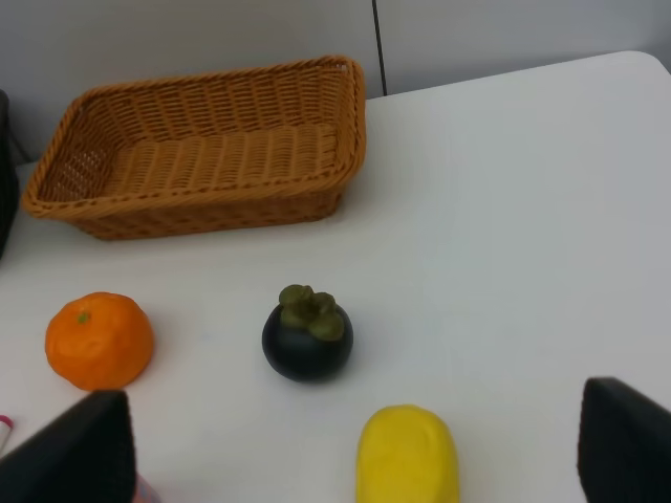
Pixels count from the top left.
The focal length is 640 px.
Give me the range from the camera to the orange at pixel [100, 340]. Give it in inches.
17.3 in

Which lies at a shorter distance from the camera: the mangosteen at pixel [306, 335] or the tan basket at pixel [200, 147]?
the mangosteen

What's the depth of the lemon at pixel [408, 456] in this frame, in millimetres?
334 mm

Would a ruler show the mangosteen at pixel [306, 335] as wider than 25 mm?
yes

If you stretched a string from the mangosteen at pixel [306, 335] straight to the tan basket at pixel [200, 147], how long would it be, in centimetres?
33.9 cm

